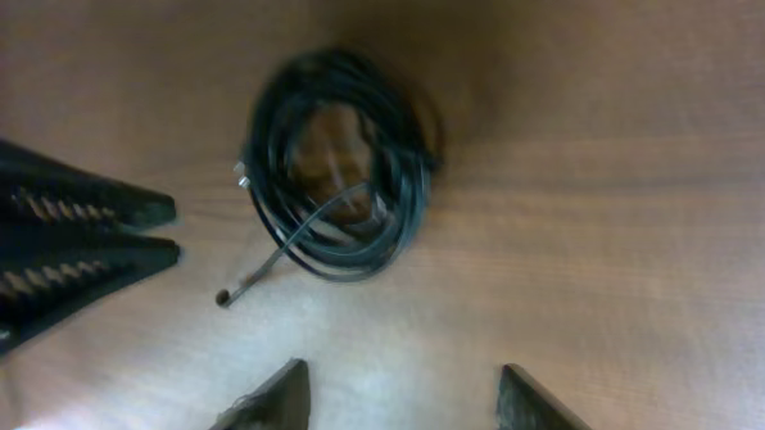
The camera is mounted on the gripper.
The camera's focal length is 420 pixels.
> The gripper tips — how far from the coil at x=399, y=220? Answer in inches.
4.2 inches
